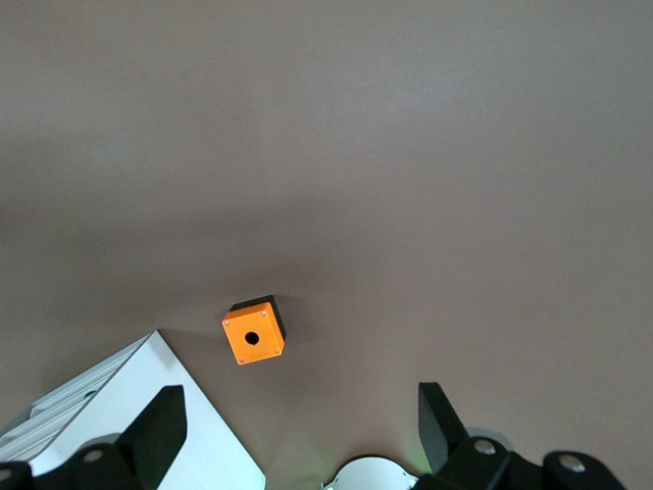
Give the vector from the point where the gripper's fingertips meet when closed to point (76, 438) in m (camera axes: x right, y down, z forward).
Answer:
(-0.265, 0.150, 0.263)

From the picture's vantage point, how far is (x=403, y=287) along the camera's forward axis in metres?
0.633

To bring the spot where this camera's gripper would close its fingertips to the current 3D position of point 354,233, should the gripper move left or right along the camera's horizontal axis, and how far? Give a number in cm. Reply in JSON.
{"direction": "right", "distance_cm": 5.0}

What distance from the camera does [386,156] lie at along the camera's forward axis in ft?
1.908

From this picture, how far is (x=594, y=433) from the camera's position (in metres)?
0.690

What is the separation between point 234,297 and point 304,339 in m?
0.136

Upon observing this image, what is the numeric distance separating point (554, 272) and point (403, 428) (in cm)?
37.1

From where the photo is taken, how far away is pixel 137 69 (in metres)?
0.562

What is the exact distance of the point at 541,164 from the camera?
1.889 ft

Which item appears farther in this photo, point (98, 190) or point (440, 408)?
point (98, 190)

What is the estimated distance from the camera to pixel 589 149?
0.568 meters

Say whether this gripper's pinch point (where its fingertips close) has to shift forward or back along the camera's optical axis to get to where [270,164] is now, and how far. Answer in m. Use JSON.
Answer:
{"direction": "forward", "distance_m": 0.427}

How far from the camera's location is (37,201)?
61.8 cm

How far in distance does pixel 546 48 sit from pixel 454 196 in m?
0.232

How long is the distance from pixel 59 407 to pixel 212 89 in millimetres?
514

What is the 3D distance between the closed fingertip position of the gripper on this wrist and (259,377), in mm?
559

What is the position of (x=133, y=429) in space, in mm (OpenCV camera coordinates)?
(-59, 55, 117)

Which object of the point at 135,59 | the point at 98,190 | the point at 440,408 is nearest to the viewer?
the point at 440,408

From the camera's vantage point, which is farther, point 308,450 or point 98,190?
point 308,450

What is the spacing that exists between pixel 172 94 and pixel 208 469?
564mm

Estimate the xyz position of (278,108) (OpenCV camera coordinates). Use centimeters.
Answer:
(-7.3, -19.9, 56.9)

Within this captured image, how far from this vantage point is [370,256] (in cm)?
62.2

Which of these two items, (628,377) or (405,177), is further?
(628,377)

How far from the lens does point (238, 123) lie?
22.70 inches

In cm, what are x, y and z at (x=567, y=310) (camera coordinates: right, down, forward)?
(38.6, 10.4, 63.3)

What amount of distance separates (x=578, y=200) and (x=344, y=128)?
0.366 m

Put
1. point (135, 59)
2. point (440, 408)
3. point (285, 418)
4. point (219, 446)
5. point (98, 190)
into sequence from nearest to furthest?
1. point (440, 408)
2. point (135, 59)
3. point (98, 190)
4. point (219, 446)
5. point (285, 418)
